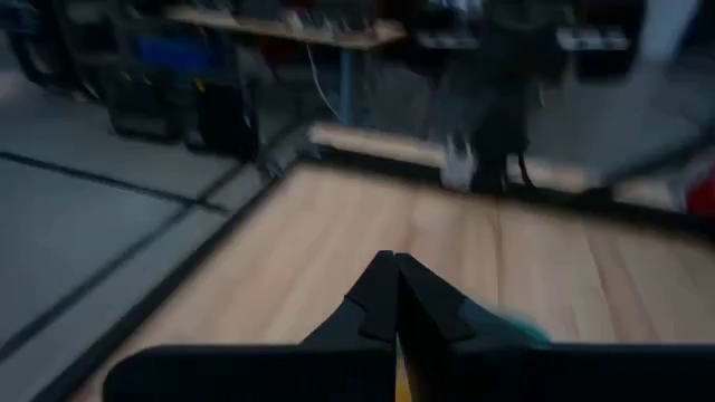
Identify the one closer to the camera: point 143,98 or point 1,217. Answer in JSON.
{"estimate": "point 1,217"}
Which is at less depth: point 193,86 or point 407,363? Answer in JSON.
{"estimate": "point 407,363"}
What's the camera depth reading for point 333,65 (feet)? Answer in JSON.
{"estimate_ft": 9.9}
Estimate how far point 333,65 lies from point 1,217 in the physical scene. Measure in feet. Answer in JSON.
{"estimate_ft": 7.7}
What is the depth value of point 575,262 (feet)? Answer in JSON.
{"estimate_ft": 1.7}
Quick one: depth of point 451,170 (feet)? Answer in JSON.
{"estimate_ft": 2.3}
